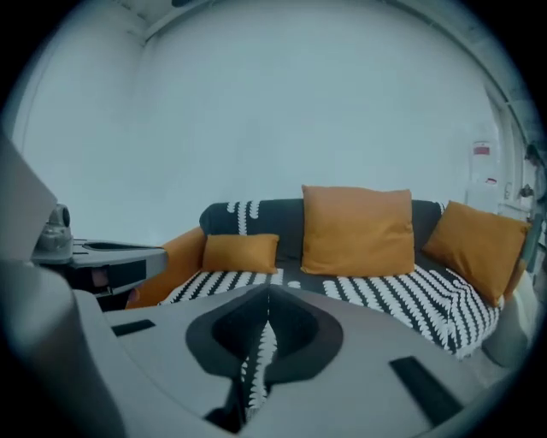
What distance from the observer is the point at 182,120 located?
0.581 meters

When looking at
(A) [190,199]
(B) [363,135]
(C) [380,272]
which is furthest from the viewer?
(A) [190,199]

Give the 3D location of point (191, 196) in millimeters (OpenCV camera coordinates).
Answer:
(-505, -140, 703)

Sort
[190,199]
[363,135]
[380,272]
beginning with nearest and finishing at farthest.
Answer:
1. [380,272]
2. [363,135]
3. [190,199]

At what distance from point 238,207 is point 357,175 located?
1.978 feet

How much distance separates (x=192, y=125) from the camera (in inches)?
23.11

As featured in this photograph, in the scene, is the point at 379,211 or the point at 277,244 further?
the point at 277,244

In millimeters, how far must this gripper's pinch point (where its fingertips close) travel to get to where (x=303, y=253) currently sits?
427

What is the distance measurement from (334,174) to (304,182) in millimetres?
151

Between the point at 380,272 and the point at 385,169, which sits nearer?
the point at 380,272

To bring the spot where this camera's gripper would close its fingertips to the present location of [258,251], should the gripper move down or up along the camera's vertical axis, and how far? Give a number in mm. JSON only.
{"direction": "down", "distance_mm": 74}

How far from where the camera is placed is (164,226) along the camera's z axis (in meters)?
0.789

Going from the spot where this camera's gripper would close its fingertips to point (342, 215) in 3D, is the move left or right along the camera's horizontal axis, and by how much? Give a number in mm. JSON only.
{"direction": "right", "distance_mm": 251}

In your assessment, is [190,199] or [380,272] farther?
[190,199]

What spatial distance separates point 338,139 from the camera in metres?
0.519

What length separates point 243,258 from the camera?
0.482 meters

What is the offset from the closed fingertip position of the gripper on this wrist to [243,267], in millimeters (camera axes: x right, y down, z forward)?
(-113, 136, 376)

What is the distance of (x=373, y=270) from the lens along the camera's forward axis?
1.239ft

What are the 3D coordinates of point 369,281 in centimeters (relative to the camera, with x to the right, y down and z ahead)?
(33.9, 22.2, 36.8)

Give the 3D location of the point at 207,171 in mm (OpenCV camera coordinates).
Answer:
(-374, -268, 655)

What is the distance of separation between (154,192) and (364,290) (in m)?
1.297

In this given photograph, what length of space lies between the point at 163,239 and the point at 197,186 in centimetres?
55.7

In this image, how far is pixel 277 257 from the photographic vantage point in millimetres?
592

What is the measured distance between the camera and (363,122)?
46.7 centimetres

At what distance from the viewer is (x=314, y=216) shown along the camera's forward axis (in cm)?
46.4

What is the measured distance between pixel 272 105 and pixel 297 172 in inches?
14.30

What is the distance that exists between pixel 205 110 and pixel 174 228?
2.579ft
